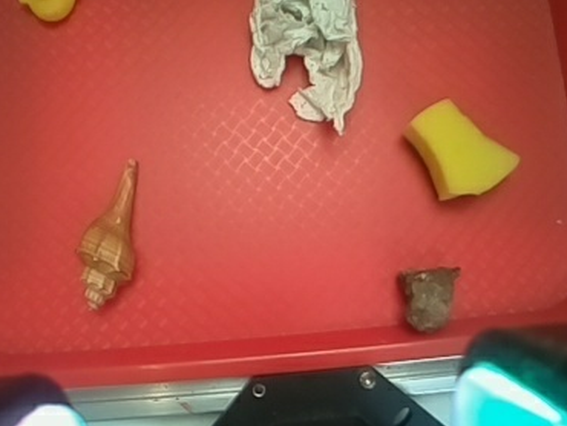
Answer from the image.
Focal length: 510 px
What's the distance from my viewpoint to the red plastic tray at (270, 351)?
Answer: 285 millimeters.
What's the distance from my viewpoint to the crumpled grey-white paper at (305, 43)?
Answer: 312 millimeters.
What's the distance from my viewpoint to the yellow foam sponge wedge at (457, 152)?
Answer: 299 millimeters.
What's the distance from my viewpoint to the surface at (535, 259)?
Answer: 308 millimeters.
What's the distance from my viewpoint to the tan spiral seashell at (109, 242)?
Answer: 287 millimeters.
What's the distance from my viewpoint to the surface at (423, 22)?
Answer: 324 millimeters.
